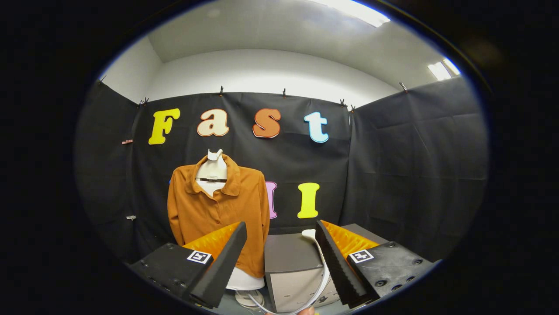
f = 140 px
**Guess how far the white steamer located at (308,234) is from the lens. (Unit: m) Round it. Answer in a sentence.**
The white steamer located at (308,234) appears at a camera distance of 0.59 metres.

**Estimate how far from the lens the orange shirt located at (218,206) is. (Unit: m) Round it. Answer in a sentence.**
Seen from the camera, the orange shirt located at (218,206) lies at a depth of 0.48 metres.

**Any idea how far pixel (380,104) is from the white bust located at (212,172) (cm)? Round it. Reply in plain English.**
Straight-line distance, pixel (380,104) to the white bust located at (212,172): 124 centimetres.

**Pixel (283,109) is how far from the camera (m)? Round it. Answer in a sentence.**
Along the camera's viewing axis, pixel (283,109) is 1.00 metres out.

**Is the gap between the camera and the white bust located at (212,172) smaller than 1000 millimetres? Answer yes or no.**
Yes.

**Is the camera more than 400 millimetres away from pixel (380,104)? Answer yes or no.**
Yes.

